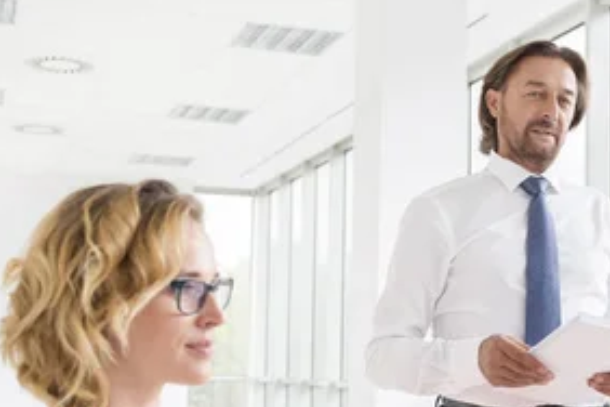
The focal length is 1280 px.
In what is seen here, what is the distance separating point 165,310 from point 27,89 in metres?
7.36

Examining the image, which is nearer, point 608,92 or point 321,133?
point 608,92

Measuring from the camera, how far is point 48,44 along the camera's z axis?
7646mm

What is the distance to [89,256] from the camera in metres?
1.74

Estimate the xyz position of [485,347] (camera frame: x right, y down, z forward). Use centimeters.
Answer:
(34, 27, 242)

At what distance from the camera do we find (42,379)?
5.60 feet

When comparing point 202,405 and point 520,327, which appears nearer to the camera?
point 520,327

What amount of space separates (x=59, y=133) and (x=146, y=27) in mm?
3631

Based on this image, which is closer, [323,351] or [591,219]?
[591,219]

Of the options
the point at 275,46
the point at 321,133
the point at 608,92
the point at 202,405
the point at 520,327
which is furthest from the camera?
the point at 202,405

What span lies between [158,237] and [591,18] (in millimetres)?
4898

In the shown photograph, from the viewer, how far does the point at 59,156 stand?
38.9 ft

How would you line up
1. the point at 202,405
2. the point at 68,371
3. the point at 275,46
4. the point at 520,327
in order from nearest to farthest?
the point at 68,371
the point at 520,327
the point at 275,46
the point at 202,405

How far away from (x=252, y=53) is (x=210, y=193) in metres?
5.96

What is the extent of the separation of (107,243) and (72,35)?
586 centimetres

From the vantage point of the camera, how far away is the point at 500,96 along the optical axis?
280cm

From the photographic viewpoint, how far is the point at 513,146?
276 centimetres

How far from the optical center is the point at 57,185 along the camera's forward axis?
1304 cm

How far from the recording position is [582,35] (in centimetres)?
657

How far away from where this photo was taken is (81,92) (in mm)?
8946

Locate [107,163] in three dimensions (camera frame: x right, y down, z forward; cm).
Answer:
(-184, -37, 1211)

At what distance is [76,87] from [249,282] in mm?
5214

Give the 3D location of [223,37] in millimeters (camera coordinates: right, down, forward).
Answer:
(-458, -938, 7344)
